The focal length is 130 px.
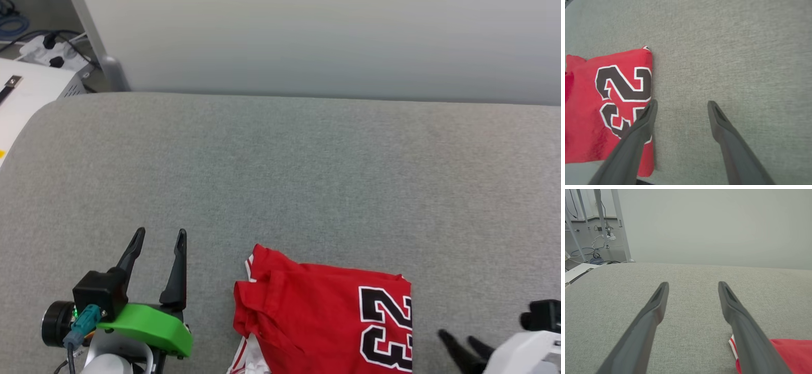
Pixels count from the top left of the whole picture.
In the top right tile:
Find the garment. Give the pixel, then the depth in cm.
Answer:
[590,110], 15.4 cm

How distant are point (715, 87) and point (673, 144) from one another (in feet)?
0.259

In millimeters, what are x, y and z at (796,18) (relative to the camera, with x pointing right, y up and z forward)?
(91, 62, 108)

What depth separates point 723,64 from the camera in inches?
5.00

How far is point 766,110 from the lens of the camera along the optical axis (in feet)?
0.364

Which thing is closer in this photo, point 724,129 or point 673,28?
point 724,129

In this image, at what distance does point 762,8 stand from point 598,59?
0.205 m

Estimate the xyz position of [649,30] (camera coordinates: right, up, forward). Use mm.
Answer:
(-54, 85, 170)

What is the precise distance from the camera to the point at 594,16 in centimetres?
24.5

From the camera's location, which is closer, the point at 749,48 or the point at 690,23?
the point at 749,48

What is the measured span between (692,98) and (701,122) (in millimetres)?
26

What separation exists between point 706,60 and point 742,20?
50 millimetres

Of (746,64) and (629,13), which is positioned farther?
(629,13)

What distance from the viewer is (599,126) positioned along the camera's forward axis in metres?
0.153

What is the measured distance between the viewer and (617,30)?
0.198 meters

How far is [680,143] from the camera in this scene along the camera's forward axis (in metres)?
0.139

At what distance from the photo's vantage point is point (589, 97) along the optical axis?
6.32 inches

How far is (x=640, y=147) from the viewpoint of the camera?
0.237 feet
